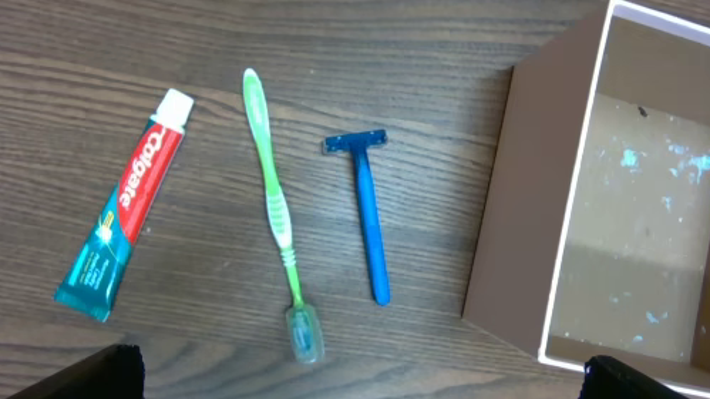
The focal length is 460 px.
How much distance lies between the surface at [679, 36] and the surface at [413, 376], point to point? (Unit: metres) roughly 0.253 meters
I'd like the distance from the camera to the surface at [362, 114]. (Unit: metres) roughly 0.314 meters
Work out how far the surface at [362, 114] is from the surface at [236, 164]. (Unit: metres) roughly 0.089 meters
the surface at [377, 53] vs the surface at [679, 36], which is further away the surface at [377, 53]
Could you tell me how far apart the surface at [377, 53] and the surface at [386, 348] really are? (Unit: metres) roughly 0.199 meters
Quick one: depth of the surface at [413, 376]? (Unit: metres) roughly 0.307 meters
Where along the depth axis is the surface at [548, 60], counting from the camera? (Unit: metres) roughly 0.277 meters
